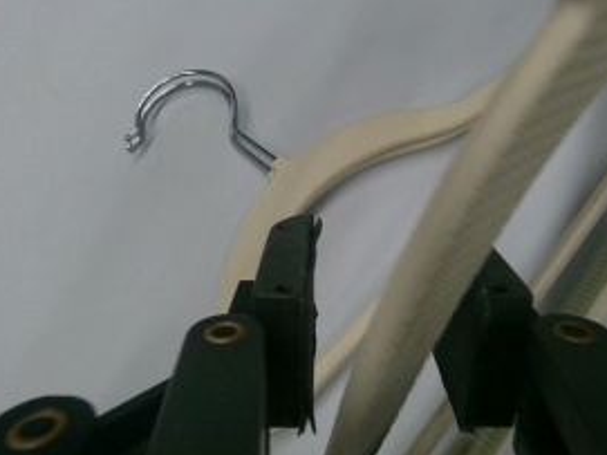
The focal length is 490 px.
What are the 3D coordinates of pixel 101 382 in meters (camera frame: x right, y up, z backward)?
(-0.078, -0.060, -0.189)

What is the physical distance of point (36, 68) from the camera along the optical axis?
0.854ft

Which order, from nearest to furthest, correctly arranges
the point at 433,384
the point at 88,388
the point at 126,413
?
the point at 126,413 → the point at 433,384 → the point at 88,388

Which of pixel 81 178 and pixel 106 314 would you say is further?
pixel 81 178

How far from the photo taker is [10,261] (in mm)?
217

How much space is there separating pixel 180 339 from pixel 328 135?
0.105 meters

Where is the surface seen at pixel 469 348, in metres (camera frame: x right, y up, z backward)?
(0.027, -0.020, -0.078)

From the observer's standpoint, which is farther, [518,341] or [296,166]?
[296,166]

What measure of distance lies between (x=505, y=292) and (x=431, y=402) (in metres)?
0.106

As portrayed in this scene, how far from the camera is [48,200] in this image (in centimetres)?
22.7

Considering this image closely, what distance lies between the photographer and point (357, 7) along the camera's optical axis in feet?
0.786

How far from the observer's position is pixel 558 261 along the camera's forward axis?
17.7cm

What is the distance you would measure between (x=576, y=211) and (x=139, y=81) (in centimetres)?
20.8

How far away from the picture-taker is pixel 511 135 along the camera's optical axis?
6.7 cm

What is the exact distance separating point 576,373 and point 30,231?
22.5cm

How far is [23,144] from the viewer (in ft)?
0.793

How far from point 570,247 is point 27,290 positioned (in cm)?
22.0

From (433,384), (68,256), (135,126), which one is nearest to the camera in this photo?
(433,384)

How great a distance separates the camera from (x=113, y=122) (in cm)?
23.8

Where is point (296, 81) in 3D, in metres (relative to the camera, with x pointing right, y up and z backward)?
(-0.003, 0.068, -0.228)

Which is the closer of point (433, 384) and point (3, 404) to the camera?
point (433, 384)

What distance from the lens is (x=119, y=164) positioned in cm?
22.8

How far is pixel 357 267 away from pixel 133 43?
17.0 centimetres
